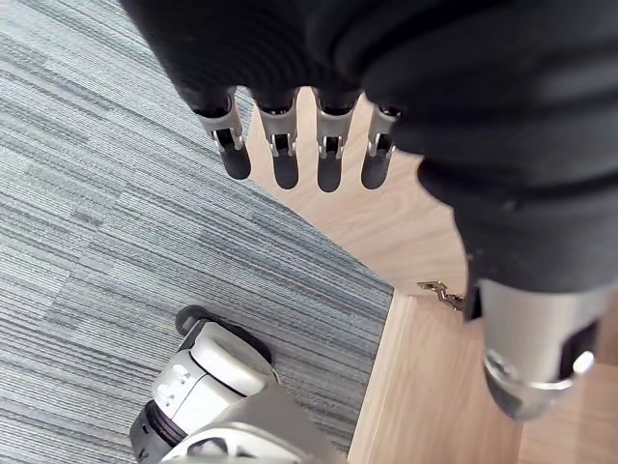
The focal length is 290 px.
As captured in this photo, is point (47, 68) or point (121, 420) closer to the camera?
point (121, 420)

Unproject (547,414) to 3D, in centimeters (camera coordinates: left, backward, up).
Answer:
(-46.7, -59.9, -35.7)

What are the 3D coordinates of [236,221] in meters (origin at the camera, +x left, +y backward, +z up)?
(0.163, -0.584, 0.035)

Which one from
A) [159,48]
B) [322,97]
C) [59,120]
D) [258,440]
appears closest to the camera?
[159,48]

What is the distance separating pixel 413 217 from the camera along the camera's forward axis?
37.2 cm

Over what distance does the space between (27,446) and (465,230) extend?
66.1 cm

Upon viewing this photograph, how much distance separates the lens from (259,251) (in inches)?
23.12

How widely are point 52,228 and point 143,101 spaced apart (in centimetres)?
28.3

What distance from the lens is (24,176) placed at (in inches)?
19.08

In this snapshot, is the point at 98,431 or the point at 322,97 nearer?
the point at 322,97

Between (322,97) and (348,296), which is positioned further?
(348,296)

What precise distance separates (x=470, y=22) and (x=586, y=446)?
78.3cm

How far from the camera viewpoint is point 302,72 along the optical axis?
6.7 cm

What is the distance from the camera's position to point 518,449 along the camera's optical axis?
2.013 ft

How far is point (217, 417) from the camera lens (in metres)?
0.184

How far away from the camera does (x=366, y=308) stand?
0.643 metres

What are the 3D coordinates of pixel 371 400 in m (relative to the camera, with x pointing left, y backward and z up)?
(-0.105, -0.582, -0.319)

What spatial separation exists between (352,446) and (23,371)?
22.22 inches

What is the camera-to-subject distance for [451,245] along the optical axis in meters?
0.378

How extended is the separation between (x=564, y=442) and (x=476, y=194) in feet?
2.557

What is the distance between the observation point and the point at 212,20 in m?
0.053

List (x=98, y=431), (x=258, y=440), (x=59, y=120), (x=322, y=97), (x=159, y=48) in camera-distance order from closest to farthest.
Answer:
(x=159, y=48)
(x=322, y=97)
(x=258, y=440)
(x=98, y=431)
(x=59, y=120)

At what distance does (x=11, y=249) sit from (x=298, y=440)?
561 mm
